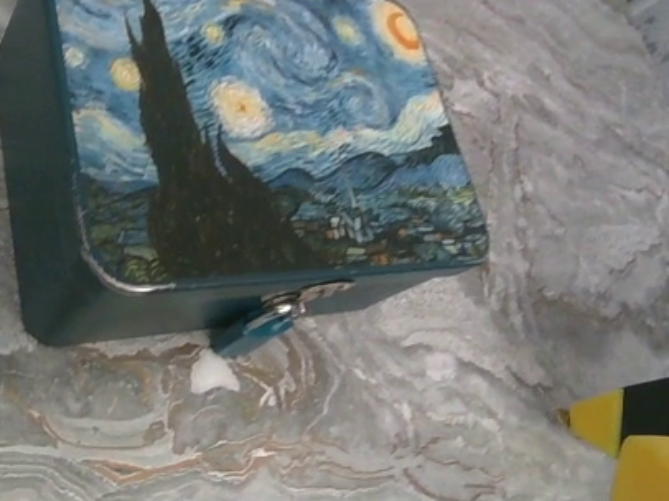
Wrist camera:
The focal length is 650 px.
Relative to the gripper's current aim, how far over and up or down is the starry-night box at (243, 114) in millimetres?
Left 16mm / up 13mm.
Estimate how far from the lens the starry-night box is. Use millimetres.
217mm.
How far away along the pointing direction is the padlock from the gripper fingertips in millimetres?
135mm.
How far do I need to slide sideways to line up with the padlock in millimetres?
Left 7mm.
